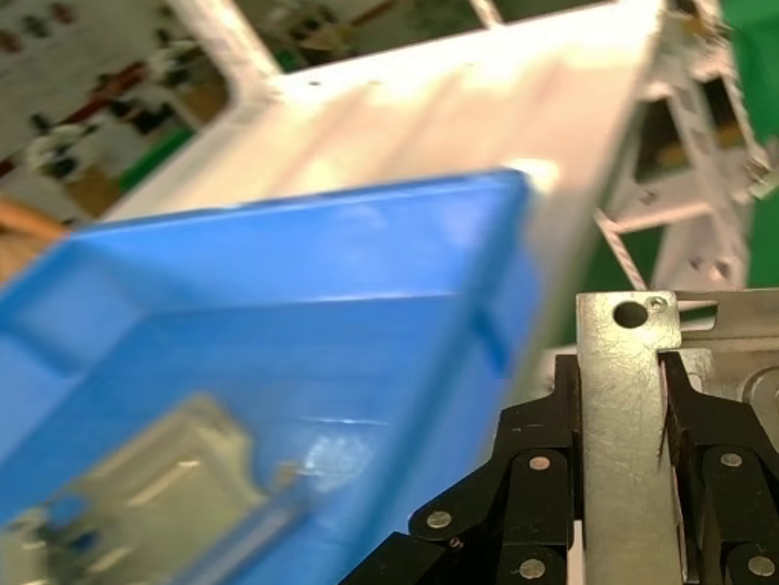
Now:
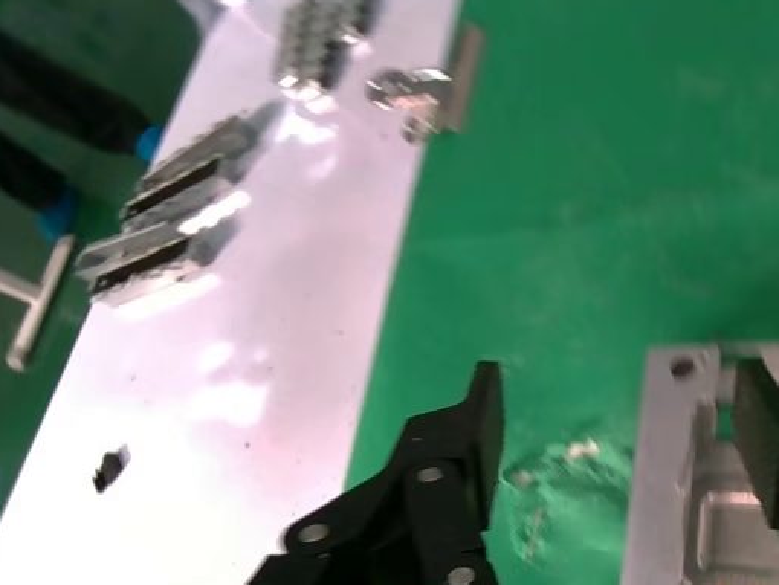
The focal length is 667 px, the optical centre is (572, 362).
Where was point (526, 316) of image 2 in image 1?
out of view
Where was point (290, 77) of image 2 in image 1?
hidden
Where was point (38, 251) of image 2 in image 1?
hidden
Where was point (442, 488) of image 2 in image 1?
on the gripper
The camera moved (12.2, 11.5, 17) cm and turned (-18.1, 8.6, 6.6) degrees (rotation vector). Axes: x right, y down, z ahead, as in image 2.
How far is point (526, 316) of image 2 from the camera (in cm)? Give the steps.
Match in image 1: out of view, so can't triangulate
Depth by eye ≈ 27.8 cm
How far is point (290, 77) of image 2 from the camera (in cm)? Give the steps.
Match in image 1: hidden, so can't triangulate
Depth by eye ≈ 65.9 cm
